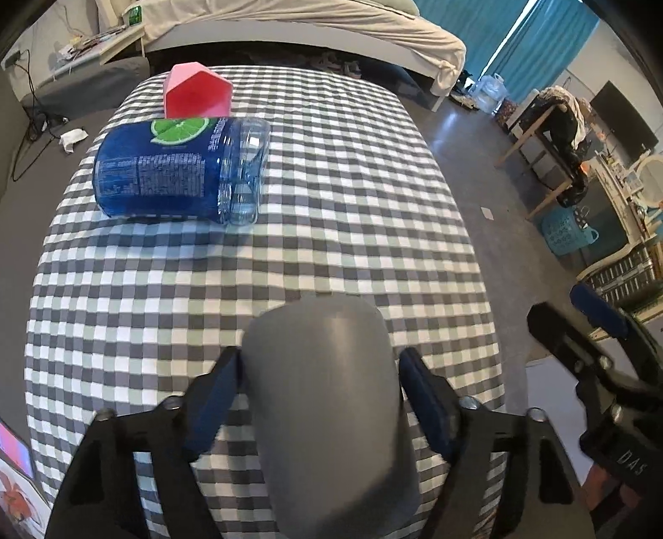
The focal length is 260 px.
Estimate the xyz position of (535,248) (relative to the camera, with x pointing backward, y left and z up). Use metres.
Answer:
(-1.181, -1.206, 0.142)

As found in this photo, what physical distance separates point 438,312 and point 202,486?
20.3 centimetres

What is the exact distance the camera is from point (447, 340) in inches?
7.01

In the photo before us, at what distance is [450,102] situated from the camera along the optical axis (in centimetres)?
174.7

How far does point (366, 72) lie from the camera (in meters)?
1.425

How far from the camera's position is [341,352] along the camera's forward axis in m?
0.088

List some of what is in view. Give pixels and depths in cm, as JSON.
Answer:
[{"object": "checked tablecloth", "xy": [329, 197], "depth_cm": 20.4}, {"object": "blue bottle", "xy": [182, 171], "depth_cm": 11.3}, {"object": "pink faceted cup", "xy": [198, 93], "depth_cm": 16.4}, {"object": "plain grey cup", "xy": [325, 412], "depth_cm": 7.7}]

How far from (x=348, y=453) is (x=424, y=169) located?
272mm

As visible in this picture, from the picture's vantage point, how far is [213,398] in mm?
75

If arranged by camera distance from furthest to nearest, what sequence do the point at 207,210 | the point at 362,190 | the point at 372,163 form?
the point at 372,163, the point at 362,190, the point at 207,210

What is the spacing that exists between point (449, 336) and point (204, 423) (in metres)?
0.174

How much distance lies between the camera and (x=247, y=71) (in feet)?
0.907

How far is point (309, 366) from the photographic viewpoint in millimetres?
85

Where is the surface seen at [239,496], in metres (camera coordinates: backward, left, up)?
(-0.100, 0.051, -0.130)

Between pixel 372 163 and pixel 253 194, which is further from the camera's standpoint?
pixel 372 163

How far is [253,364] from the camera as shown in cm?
9.4

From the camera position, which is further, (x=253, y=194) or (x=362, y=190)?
(x=362, y=190)

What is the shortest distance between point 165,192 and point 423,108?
185.9cm
